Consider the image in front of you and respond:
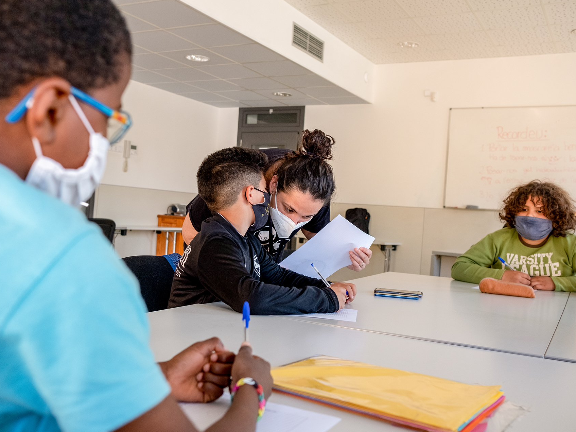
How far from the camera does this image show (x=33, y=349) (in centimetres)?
39

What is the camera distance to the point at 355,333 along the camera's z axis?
4.13 ft

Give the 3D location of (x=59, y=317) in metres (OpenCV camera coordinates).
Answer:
(-0.18, 0.08, 0.39)

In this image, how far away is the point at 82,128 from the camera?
501 millimetres

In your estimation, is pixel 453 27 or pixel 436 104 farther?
pixel 436 104

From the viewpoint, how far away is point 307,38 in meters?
4.54

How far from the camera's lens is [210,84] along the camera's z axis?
18.2 ft

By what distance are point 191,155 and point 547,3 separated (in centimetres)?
424

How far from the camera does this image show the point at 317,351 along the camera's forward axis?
105 centimetres

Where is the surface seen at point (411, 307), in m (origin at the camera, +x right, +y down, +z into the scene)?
(0.43, 0.32, 1.74)

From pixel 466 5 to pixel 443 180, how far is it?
192 centimetres

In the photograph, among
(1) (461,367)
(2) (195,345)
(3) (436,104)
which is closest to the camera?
(2) (195,345)

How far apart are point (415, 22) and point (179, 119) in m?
3.10

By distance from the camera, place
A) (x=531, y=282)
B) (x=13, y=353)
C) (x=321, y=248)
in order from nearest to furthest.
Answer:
(x=13, y=353)
(x=321, y=248)
(x=531, y=282)

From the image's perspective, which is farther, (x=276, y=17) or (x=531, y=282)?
(x=276, y=17)

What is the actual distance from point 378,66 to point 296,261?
432cm

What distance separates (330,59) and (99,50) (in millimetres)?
4685

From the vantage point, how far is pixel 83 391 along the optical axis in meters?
0.40

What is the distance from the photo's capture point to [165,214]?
6.04m

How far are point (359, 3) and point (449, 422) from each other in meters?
3.95

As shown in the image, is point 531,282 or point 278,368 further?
point 531,282

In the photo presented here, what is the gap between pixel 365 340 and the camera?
46.7 inches

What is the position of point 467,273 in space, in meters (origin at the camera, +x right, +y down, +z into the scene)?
(0.96, 0.31, 2.69)
